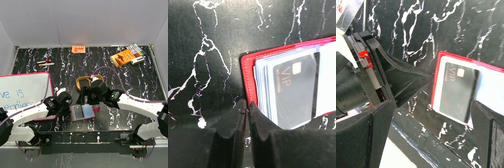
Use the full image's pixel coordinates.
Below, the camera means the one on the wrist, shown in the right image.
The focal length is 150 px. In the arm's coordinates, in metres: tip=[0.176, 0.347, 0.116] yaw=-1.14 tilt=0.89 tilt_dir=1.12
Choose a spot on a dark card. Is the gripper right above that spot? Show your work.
Dark card: pixel (457, 90)
Where the gripper would land: (469, 86)
Error right in the image ≈ -0.019 m
Error up in the image ≈ -0.009 m
Image right, in the arm's axes = (cos(yaw), sin(yaw)) = (cos(-1.14), sin(-1.14)) = (0.418, -0.909)
Image up, in the arm's axes = (-sin(yaw), cos(yaw)) = (0.909, 0.418)
Move = error right * image right + error up * image up = -0.019 * (0.418, -0.909) + (-0.009) * (0.909, 0.418) = (-0.016, 0.014) m
Target = tip + move = (0.176, 0.347) + (-0.016, 0.014) = (0.160, 0.361) m
Distance to move = sqrt((-0.016)^2 + 0.014^2) = 0.021 m
Lined up (within 0.02 m)? 0.021 >= 0.02, so no
